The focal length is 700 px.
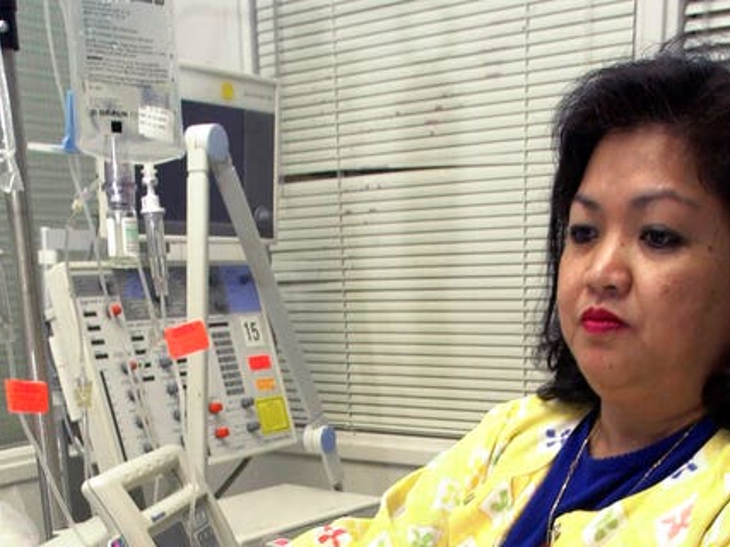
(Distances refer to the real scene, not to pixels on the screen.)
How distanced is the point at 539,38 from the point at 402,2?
480 millimetres

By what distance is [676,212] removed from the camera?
36.1 inches

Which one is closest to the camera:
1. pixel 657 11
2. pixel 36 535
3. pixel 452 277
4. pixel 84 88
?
pixel 36 535

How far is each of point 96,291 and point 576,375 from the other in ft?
3.75

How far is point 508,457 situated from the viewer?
1217mm

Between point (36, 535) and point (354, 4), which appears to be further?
point (354, 4)

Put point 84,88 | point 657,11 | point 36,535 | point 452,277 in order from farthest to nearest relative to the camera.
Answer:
point 452,277 > point 657,11 > point 84,88 > point 36,535

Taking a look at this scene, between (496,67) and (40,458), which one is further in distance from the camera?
(496,67)

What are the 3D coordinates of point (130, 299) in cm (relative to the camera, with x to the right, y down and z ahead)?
(-60, 7, 180)

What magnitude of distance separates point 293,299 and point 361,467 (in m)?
0.64

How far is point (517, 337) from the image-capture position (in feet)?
6.99

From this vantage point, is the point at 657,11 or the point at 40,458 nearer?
the point at 40,458

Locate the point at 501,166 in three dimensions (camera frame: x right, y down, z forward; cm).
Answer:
(42, -32, 213)

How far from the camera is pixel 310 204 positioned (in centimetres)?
247

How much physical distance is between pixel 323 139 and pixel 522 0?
2.59 ft

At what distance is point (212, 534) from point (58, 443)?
0.45 meters

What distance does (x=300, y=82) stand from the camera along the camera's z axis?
97.7 inches

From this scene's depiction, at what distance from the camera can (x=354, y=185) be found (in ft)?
7.81

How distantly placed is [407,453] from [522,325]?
0.56 m

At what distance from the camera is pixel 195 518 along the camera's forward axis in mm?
1212

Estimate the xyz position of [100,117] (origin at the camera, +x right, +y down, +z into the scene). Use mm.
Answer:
(-457, -270, 1216)

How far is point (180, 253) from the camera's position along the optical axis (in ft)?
6.69

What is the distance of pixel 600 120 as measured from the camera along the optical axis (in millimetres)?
1055
